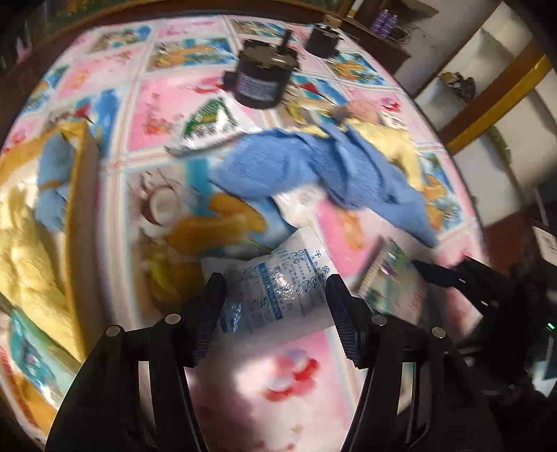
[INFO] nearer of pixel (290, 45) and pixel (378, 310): Pixel (378, 310)
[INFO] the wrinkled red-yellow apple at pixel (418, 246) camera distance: Not in frame
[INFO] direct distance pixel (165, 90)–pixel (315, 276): 24.3cm
